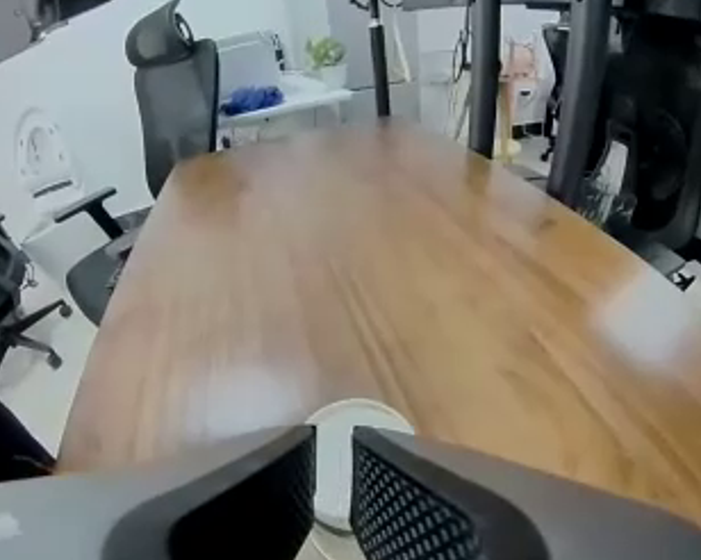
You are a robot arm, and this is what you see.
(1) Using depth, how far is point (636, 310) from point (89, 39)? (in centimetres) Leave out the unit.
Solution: 259.6
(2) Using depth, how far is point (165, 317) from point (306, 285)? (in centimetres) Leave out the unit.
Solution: 14.5
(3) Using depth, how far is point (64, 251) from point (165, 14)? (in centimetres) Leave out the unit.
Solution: 137.3
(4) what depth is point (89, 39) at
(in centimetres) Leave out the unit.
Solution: 145.7
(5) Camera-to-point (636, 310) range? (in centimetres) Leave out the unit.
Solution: 26.0
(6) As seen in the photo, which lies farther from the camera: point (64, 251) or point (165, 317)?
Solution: point (64, 251)
